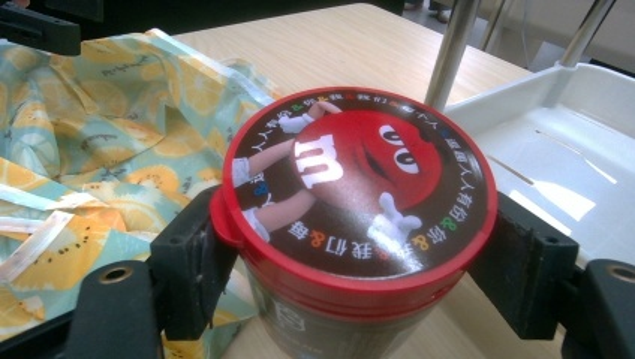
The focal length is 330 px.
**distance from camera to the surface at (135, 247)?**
14 cm.

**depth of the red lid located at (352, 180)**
8 cm.

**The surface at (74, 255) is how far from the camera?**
14 cm.

